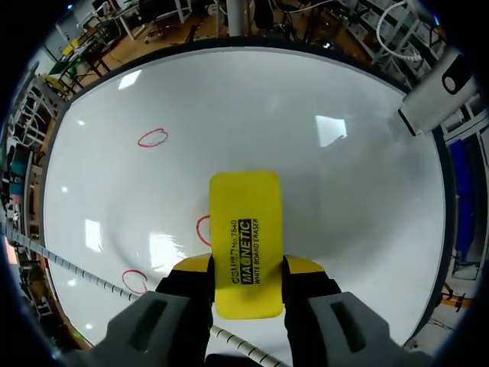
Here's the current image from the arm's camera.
is the yellow eraser at x=245, y=200 over 1 inch wide
Answer yes or no.
yes
ok so the red circle at x=160, y=129 and the yellow eraser at x=245, y=200, which one is further away from the camera in this shot
Tell me briefly.
The red circle is farther.
How much distance lies between the red circle at x=160, y=129 and the yellow eraser at x=245, y=200, point to point? (in inches) Tell me briefly.
Roughly 4.9 inches in a straight line.
